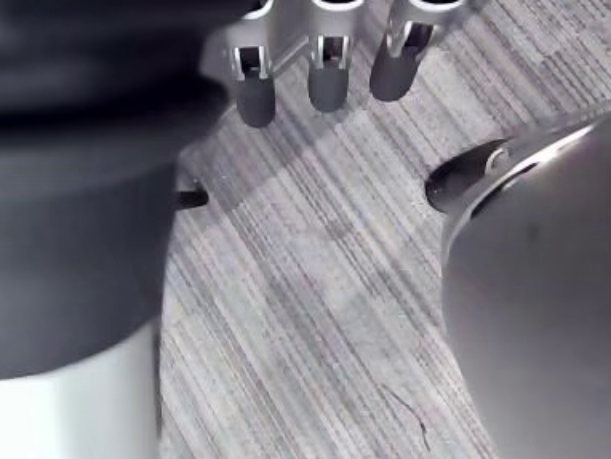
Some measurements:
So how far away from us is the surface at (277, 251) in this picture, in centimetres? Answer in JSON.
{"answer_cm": 69.3}
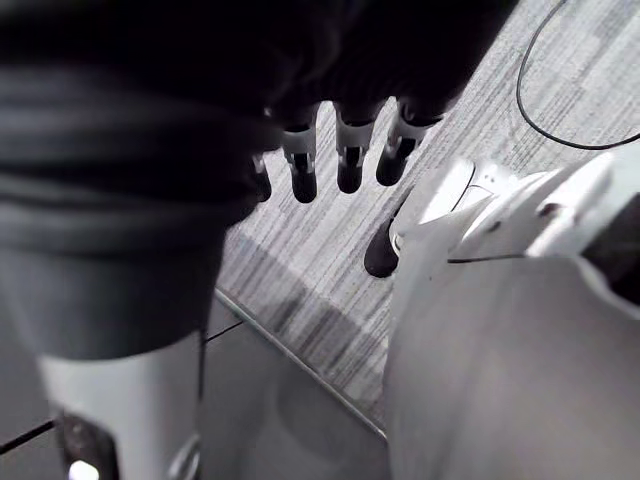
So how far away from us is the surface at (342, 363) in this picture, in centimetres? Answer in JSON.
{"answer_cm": 63.3}
